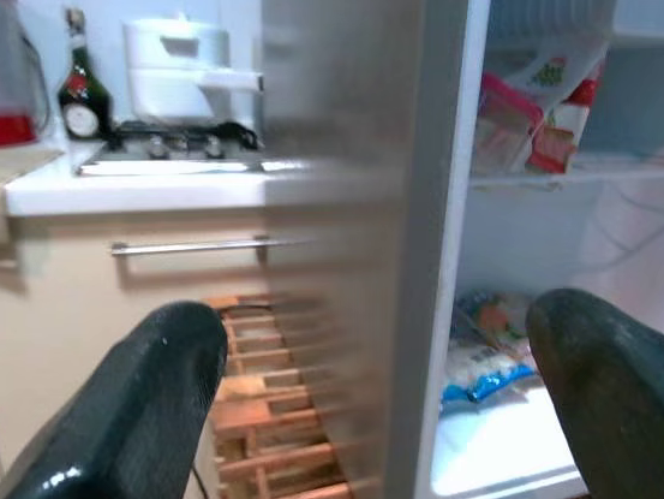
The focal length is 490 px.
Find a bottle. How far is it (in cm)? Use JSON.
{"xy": [83, 95], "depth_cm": 89.9}
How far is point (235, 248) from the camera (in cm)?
65.4
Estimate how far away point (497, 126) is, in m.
0.35
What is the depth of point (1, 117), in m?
0.83
